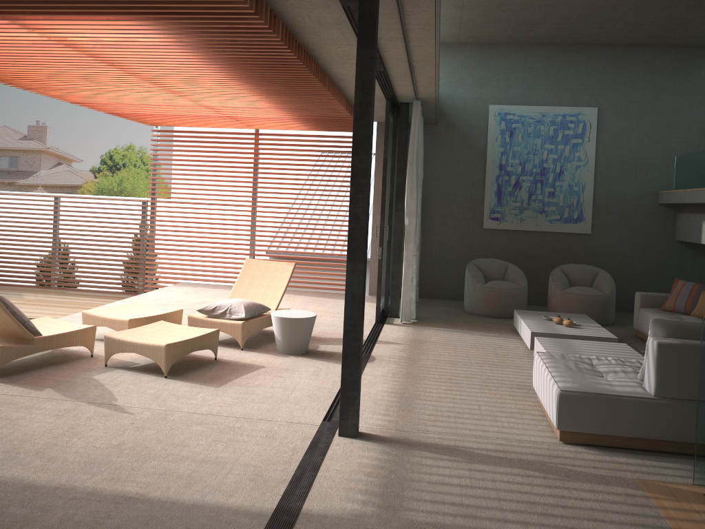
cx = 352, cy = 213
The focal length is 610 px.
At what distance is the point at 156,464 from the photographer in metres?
3.51

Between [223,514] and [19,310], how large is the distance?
3.14m

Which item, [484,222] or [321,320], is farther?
[484,222]

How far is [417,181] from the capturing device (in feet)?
27.3

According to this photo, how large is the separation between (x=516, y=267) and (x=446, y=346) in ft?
9.90

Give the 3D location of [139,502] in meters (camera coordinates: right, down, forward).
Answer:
(-1.08, 1.46, 3.07)

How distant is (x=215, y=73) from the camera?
19.9 ft

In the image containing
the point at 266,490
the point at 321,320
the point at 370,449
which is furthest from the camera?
the point at 321,320

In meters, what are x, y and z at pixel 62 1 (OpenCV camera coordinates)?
(-1.91, -1.39, 4.00)

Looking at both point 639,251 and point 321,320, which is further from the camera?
point 639,251

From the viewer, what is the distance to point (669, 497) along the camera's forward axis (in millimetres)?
3361

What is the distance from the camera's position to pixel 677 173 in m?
9.57

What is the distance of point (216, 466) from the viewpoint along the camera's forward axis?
352cm

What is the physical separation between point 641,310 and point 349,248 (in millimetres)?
5246

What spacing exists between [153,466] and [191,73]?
12.8ft

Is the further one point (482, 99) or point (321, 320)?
point (482, 99)

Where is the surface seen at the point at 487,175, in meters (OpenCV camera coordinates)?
(2.24, -0.62, 10.11)

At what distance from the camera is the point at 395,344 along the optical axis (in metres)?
6.74

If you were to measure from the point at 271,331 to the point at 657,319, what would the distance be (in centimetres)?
437

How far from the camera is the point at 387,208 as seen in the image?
28.0 feet

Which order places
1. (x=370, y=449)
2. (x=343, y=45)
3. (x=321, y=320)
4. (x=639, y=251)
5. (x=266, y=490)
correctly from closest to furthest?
(x=266, y=490), (x=370, y=449), (x=343, y=45), (x=321, y=320), (x=639, y=251)

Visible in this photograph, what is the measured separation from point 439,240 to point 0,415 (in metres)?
7.29

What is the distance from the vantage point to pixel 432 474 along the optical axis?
3515 mm
